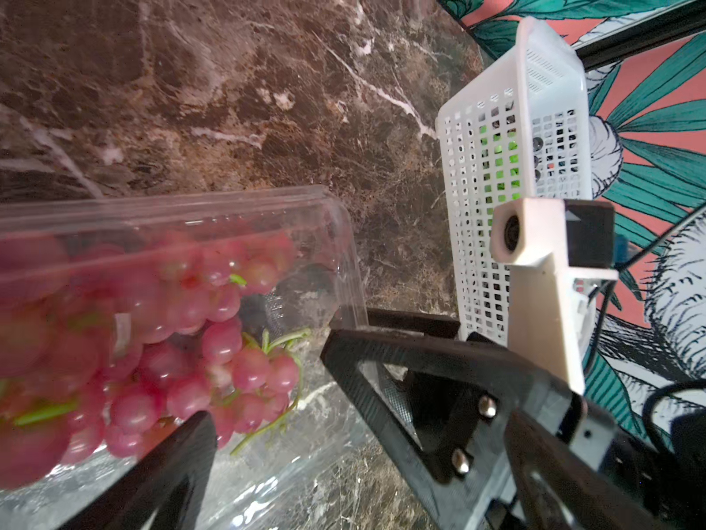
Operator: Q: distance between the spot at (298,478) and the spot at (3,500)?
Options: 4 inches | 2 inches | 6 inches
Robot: 6 inches
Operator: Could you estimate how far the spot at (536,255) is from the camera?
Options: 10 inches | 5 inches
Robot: 5 inches
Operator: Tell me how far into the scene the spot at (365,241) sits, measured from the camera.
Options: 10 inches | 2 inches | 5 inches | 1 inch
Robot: 10 inches
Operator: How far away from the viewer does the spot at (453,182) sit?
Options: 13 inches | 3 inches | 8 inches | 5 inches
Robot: 13 inches
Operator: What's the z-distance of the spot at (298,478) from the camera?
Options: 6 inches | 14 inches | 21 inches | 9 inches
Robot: 9 inches
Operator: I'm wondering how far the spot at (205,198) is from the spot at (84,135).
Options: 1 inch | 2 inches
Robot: 2 inches
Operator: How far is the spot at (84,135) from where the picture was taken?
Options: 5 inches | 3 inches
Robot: 5 inches
